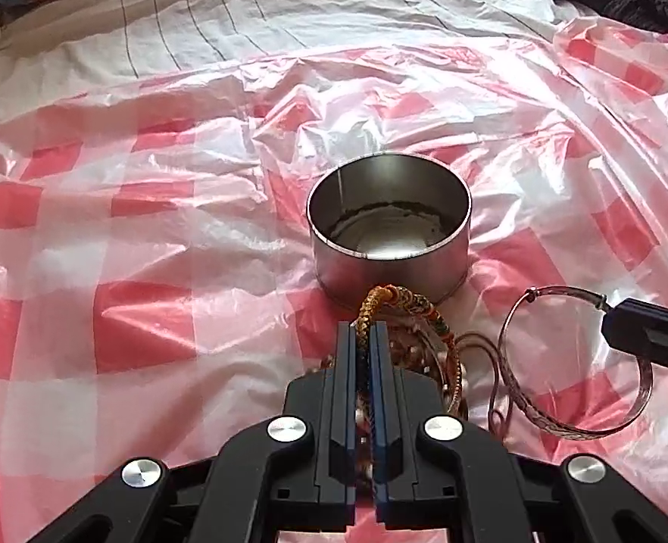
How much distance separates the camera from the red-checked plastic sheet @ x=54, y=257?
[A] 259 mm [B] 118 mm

[A] 259 mm

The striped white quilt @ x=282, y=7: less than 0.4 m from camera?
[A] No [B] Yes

[A] No

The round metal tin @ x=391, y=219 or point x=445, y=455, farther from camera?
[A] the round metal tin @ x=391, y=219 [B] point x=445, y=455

[A] the round metal tin @ x=391, y=219

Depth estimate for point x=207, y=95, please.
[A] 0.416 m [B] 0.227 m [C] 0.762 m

[A] 0.416 m

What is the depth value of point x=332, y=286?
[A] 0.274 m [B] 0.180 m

[A] 0.274 m

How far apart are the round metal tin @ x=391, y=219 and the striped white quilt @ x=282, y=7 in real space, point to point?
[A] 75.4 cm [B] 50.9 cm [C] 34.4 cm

[B] 50.9 cm

